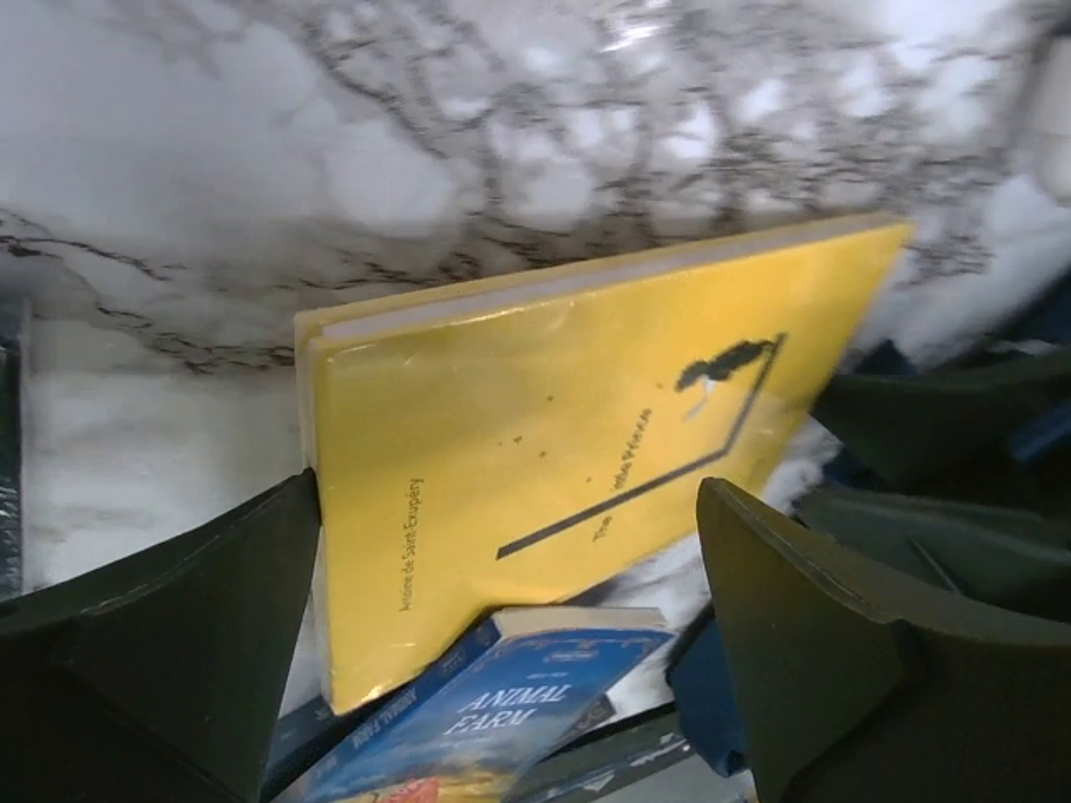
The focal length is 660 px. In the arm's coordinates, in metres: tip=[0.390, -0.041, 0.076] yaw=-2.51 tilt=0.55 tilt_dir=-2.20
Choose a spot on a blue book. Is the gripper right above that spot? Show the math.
Blue book: at (499, 701)
Where the gripper would land: (473, 441)
Gap right in the image ≈ 0.004 m
Gap up in the image ≈ -0.159 m
Image right, in the arm's axes = (cos(yaw), sin(yaw)) = (cos(-2.51), sin(-2.51)) = (-0.807, -0.590)
Image up, in the arm's axes = (-sin(yaw), cos(yaw)) = (0.590, -0.807)
Move = gap right × image right + gap up × image up = 0.004 × (-0.807, -0.590) + (-0.159) × (0.590, -0.807) = (-0.097, 0.126) m
Target = tip + move = (0.390, -0.041) + (-0.097, 0.126) = (0.293, 0.085) m
Length of the move = √((-0.097)² + 0.126²) = 0.159 m
Lined up (within 0.02 m)? 0.159 ≥ 0.02, so no
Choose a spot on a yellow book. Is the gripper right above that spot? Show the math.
Yellow book: at (514, 434)
Where the gripper would land: (473, 441)
Gap right in the image ≈ 0.011 m
Gap up in the image ≈ -0.005 m
Image right, in the arm's axes = (cos(yaw), sin(yaw)) = (cos(-2.51), sin(-2.51)) = (-0.807, -0.590)
Image up, in the arm's axes = (-sin(yaw), cos(yaw)) = (0.590, -0.807)
Move = gap right × image right + gap up × image up = 0.011 × (-0.807, -0.590) + (-0.005) × (0.590, -0.807) = (-0.012, -0.002) m
Target = tip + move = (0.390, -0.041) + (-0.012, -0.002) = (0.378, -0.043) m
Length of the move = √((-0.012)² + (-0.002)²) = 0.012 m
Lined up (within 0.02 m)? 0.012 < 0.02, so yes
